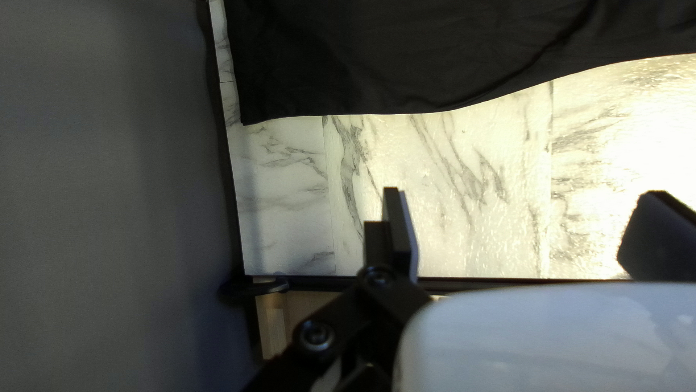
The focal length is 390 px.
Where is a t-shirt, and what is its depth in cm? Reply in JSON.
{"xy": [435, 58], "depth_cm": 51.8}
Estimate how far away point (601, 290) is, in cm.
7.7
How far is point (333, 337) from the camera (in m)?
0.092
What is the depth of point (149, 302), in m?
0.492
